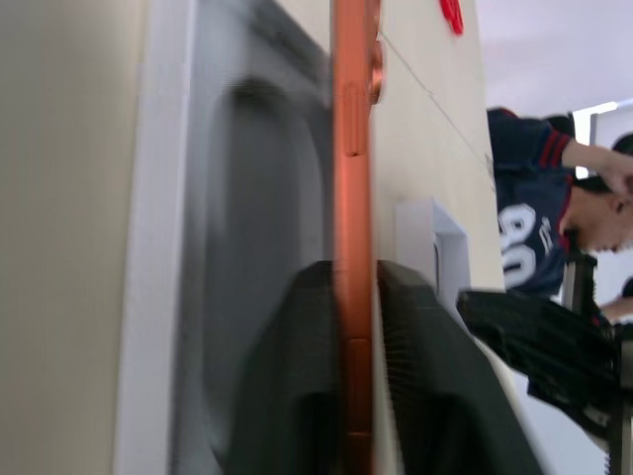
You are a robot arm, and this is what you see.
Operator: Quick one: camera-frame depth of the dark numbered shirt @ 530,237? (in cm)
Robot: About 89.6 centimeters.
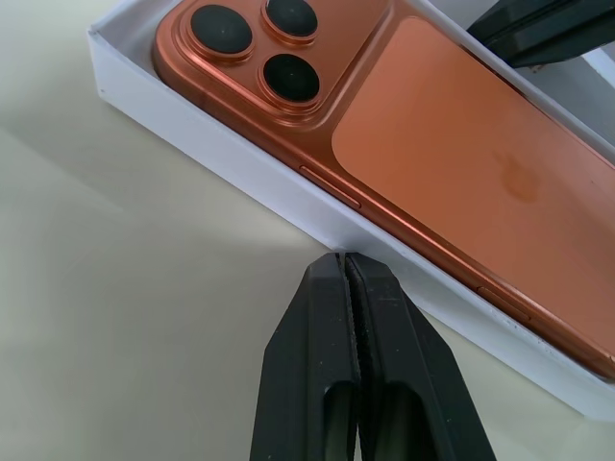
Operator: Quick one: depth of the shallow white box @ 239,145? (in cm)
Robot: About 8.3 centimeters.
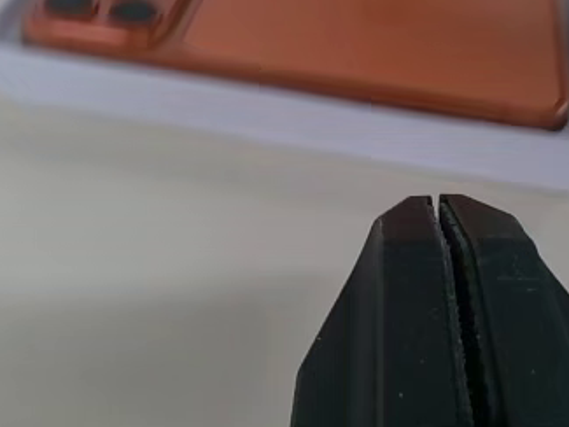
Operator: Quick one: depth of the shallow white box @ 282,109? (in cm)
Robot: About 18.6 centimeters.
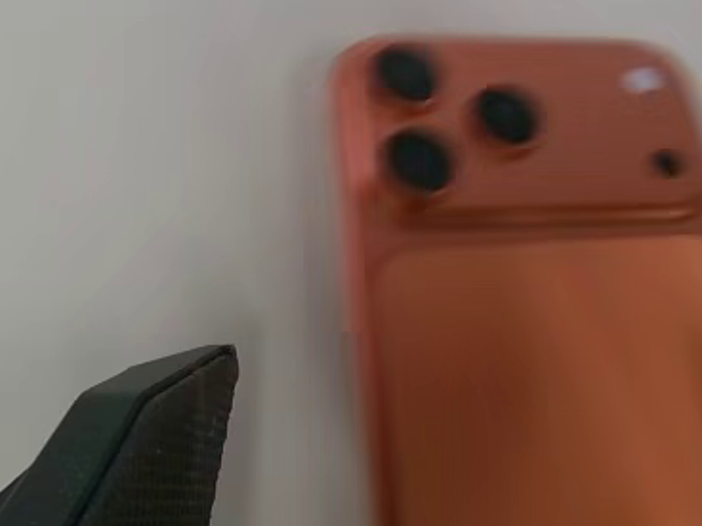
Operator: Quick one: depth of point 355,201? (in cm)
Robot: About 12.8 centimeters.
